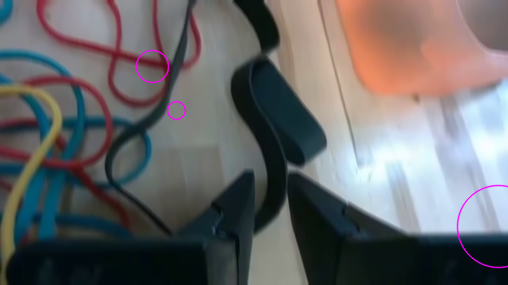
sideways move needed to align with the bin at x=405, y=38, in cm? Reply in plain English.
Something like 7.5 centimeters right.
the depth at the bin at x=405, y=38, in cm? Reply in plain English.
The depth is 14.4 centimeters.
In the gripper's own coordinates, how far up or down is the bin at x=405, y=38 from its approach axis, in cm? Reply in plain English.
5.9 centimeters up in the wrist view.
